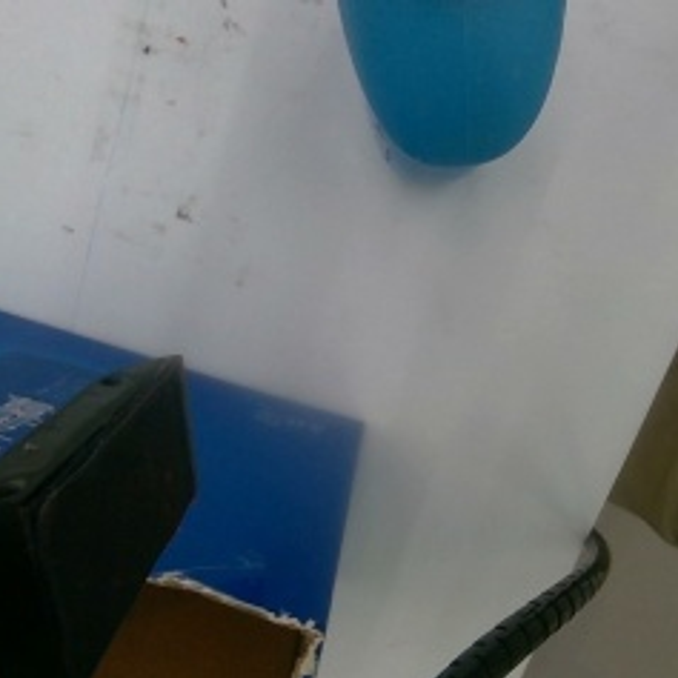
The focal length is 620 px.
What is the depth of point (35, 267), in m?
0.32
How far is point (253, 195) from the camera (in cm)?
30.9
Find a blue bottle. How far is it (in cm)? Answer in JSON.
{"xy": [453, 58], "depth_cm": 13.6}
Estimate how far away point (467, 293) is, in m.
0.32
